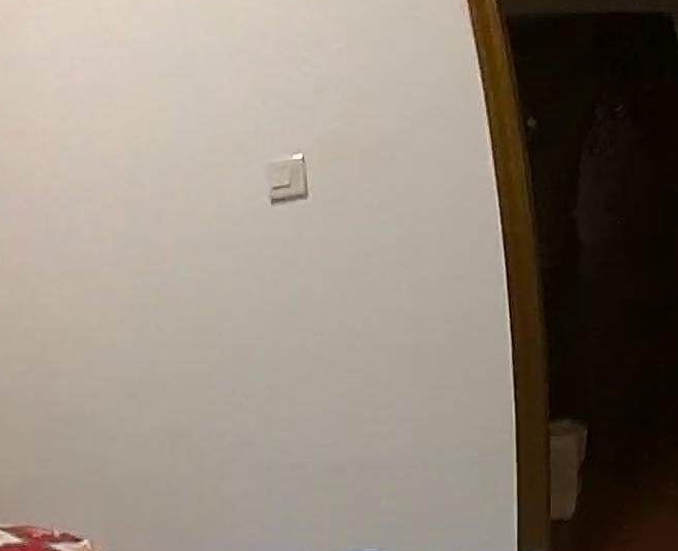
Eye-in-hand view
Prompt: Depth estimate for pixel [302, 70], please.
Response: approximately 4.3 feet

Prompt: which of pixel [553, 148] and pixel [304, 348] does the camera see from farther away
Response: pixel [553, 148]

Prompt: Estimate the distance between the camera and pixel [541, 454].
Response: approximately 4.0 feet

Prompt: How much is the distance from pixel [569, 119] to pixel [377, 197]?
Response: approximately 5.7 feet

